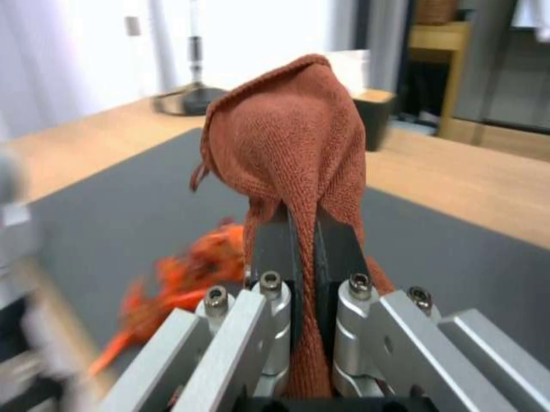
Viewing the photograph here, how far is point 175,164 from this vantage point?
0.55 meters

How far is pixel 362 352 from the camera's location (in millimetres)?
86

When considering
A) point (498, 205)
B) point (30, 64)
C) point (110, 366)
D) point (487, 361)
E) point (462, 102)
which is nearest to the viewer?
point (487, 361)

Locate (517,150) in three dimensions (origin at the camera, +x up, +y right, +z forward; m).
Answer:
(0.370, 2.072, 2.358)

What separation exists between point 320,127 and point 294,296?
2.96 inches

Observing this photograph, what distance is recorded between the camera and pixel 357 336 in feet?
0.28

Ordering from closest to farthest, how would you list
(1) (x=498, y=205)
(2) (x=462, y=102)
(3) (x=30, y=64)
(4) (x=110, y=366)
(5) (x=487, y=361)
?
(5) (x=487, y=361), (4) (x=110, y=366), (1) (x=498, y=205), (3) (x=30, y=64), (2) (x=462, y=102)

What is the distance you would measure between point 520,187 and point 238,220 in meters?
0.48

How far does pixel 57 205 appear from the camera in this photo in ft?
1.51

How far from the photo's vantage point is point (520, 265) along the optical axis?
339 millimetres

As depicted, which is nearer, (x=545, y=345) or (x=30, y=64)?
(x=545, y=345)

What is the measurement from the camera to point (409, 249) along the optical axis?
1.187 ft

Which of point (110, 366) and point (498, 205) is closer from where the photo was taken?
point (110, 366)

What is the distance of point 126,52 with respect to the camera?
3.062ft

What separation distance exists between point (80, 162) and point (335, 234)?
648mm

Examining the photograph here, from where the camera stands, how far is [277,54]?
88.5cm

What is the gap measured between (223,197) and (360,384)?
1.280 ft

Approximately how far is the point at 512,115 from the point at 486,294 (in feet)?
9.22

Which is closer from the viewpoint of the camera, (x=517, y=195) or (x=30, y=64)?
(x=517, y=195)

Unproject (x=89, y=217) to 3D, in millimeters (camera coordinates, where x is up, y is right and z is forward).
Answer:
(-11, -291, 431)

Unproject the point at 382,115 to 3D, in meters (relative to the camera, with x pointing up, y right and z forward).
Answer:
(0.150, 0.230, 0.596)

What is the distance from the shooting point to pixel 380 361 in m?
0.08

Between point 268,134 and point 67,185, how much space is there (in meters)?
0.54
